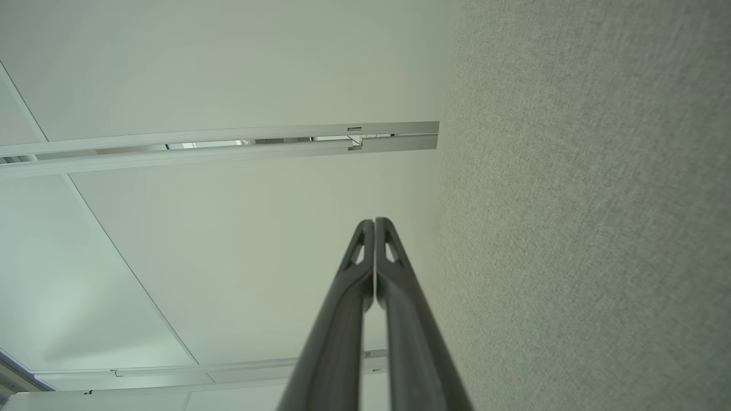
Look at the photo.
Prompt: Estimate depth: pixel column 503, row 120. Answer in mm.
Response: Around 224 mm.

Prompt: Estimate depth: pixel column 381, row 133. Answer in mm.
Response: Around 727 mm.

Prompt: Estimate depth: pixel column 293, row 351. Answer in mm.
Response: Around 1209 mm.

Prompt: Estimate depth: pixel column 349, row 206. Answer in mm.
Response: Around 837 mm.

Prompt: Estimate depth: pixel column 537, row 153. Answer in mm.
Response: Around 185 mm.

Prompt: Estimate depth: pixel column 224, row 387. Answer in mm.
Response: Around 1183 mm.

Prompt: Depth estimate for pixel column 71, row 244, please. Answer in mm.
Response: Around 832 mm.

